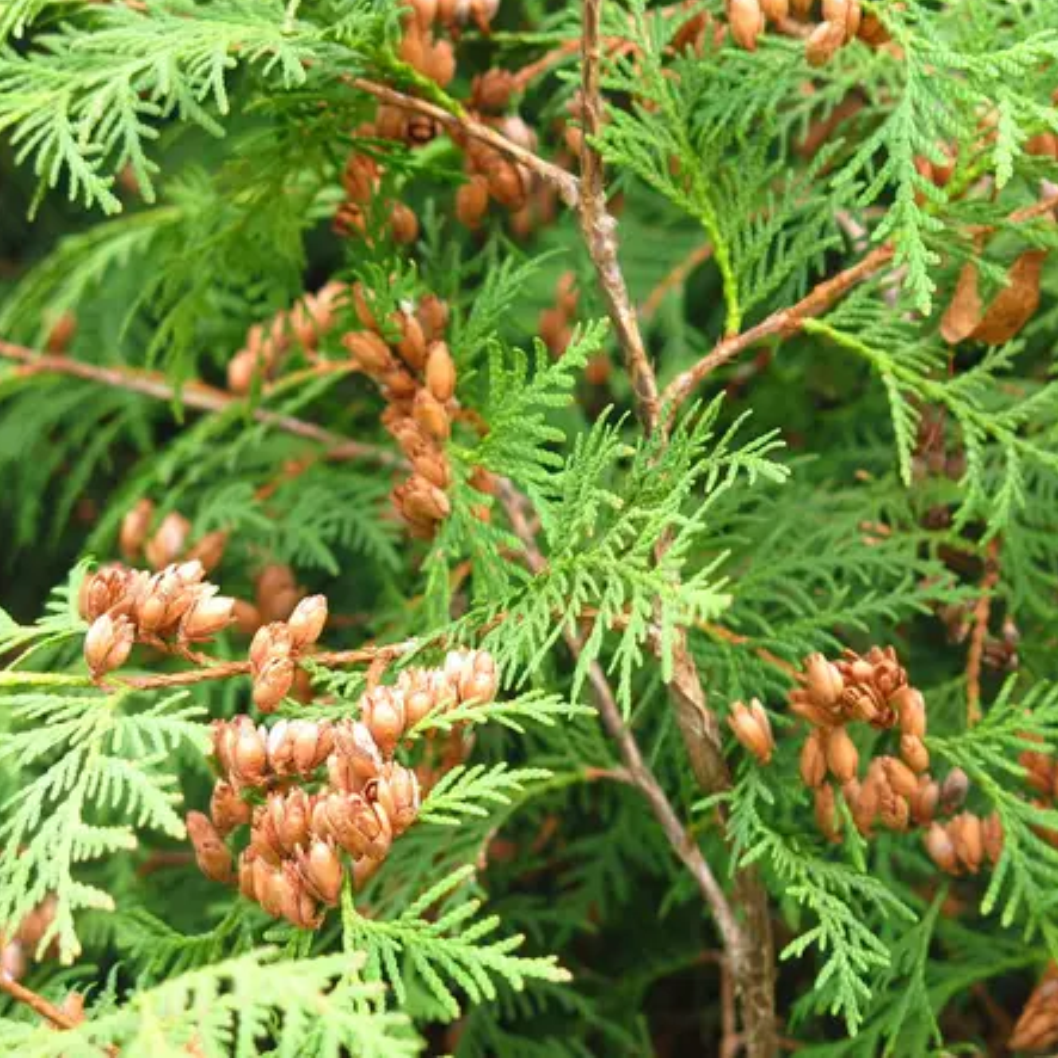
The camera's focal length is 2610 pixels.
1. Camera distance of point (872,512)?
around 53.0 centimeters
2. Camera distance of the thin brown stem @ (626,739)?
around 48.0 centimeters
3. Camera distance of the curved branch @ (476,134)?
around 45.6 centimeters
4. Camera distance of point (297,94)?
around 45.6 centimeters
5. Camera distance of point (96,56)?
around 45.2 centimeters
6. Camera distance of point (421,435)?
around 46.3 centimeters
